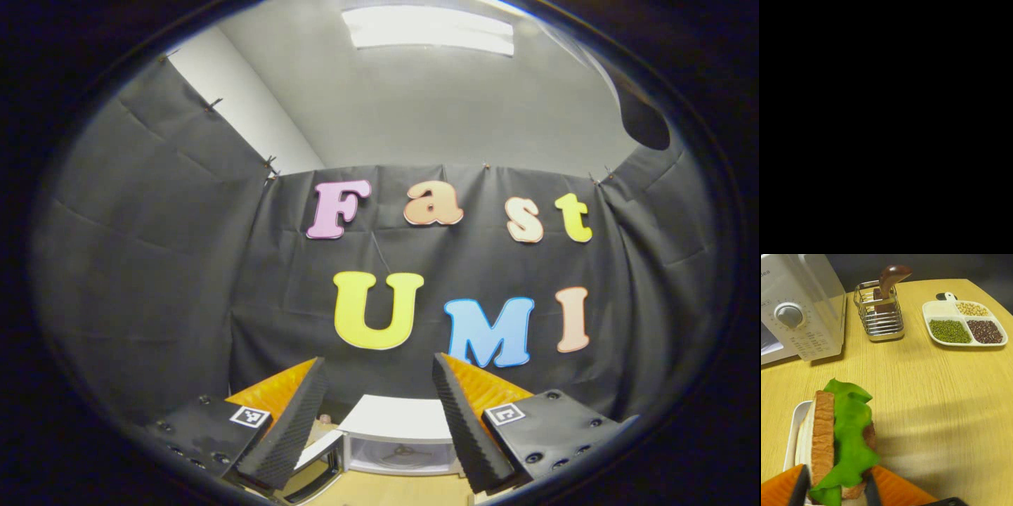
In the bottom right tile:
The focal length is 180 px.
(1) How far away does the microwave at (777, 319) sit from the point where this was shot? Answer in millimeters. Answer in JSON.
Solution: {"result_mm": 231}
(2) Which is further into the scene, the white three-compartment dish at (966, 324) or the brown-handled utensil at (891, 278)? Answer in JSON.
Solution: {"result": "white three-compartment dish"}
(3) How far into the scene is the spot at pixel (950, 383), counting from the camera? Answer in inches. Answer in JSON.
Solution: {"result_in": 10.9}
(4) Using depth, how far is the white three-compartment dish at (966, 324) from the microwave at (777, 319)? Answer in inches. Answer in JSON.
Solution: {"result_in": 13.5}
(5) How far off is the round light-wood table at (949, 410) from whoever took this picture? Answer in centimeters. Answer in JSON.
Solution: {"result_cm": 25.0}
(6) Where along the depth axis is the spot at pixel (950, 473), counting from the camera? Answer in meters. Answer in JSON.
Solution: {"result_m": 0.196}
